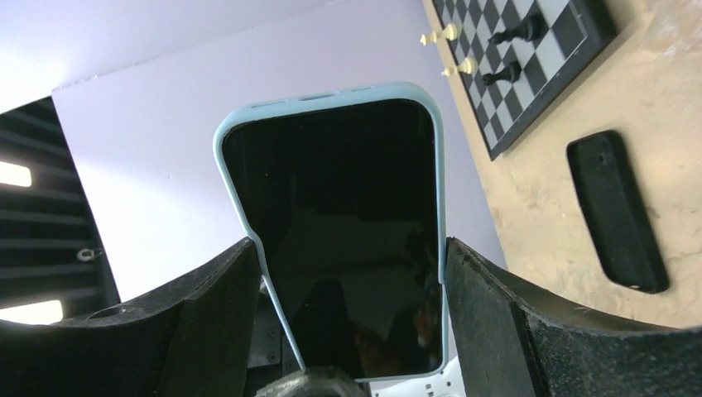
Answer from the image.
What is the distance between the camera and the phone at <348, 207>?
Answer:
It's 0.127 metres away.
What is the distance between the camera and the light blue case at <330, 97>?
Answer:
It's 0.110 metres away.
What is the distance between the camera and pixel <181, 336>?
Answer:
It's 0.076 metres away.
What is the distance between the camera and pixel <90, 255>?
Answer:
It's 2.253 metres away.
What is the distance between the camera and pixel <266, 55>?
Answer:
It's 0.843 metres away.
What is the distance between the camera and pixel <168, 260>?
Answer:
It's 0.828 metres away.
